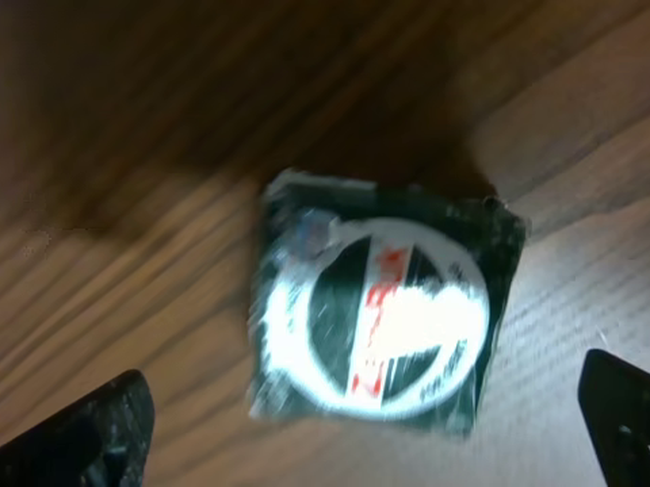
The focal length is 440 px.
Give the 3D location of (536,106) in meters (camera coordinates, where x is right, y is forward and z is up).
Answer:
(0.055, 0.110, 0.036)

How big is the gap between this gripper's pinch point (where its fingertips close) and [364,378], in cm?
1.9

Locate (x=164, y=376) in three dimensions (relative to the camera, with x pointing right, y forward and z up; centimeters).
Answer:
(-5.2, 14.8, -4.4)

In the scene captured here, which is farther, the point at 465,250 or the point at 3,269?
the point at 3,269

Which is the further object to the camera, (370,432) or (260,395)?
(370,432)

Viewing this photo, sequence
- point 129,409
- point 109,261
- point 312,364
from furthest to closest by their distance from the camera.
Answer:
point 109,261
point 312,364
point 129,409

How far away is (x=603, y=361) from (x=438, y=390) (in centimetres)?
4.3

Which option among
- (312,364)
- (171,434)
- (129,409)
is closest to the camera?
(129,409)

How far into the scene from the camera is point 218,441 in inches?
6.12

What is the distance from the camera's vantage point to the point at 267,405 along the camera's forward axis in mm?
120

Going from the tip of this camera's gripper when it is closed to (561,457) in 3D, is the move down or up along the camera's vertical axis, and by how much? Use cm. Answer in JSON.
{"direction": "down", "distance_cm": 4.1}

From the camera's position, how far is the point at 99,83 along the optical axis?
11.8cm

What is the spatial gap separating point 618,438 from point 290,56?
11.2 cm

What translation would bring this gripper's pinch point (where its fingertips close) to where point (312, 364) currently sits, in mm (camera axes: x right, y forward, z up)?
(-9, 19, 3)

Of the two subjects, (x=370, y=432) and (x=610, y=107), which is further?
(x=370, y=432)

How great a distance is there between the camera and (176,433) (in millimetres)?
156

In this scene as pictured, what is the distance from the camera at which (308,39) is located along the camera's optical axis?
0.110 meters

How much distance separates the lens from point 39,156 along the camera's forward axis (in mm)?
126

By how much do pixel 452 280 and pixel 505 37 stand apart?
0.062 meters

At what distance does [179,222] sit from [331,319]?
2.12 inches

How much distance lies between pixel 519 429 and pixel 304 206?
10.9 cm

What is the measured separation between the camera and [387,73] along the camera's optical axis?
0.111 meters

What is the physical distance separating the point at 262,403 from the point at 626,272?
0.111 m

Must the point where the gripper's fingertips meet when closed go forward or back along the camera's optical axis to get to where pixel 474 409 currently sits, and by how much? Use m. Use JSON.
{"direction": "forward", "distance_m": 0.021}

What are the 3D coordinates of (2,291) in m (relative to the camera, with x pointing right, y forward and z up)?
(-0.099, 0.142, -0.015)

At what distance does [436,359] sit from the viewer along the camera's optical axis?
0.363 ft

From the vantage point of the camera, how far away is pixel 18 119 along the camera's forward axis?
0.404ft
